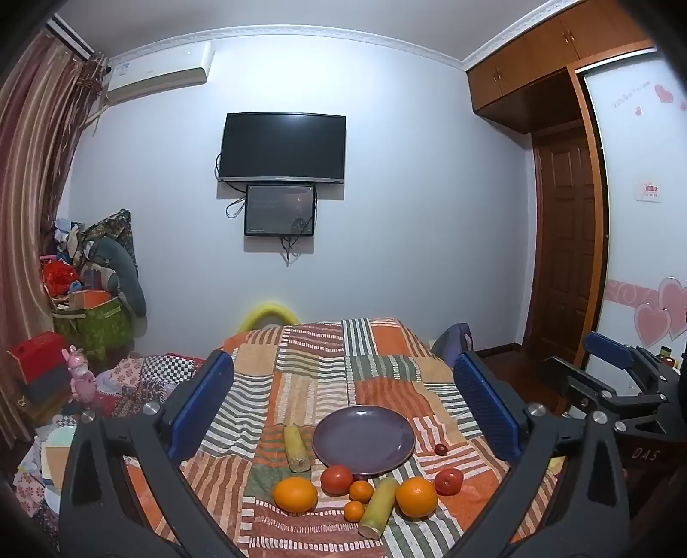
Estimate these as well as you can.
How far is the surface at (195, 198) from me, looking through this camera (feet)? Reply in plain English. The surface at (195, 198) lies at roughly 4.4 ft from the camera.
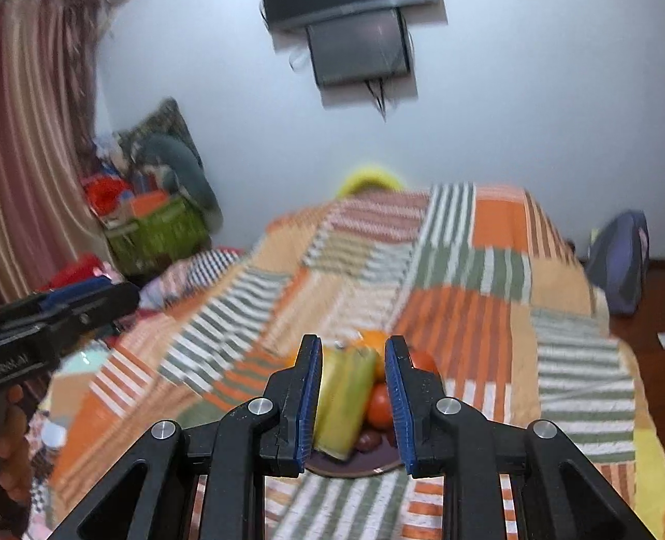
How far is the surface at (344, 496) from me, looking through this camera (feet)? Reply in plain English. The surface at (344, 496) lies at roughly 0.8 ft from the camera.
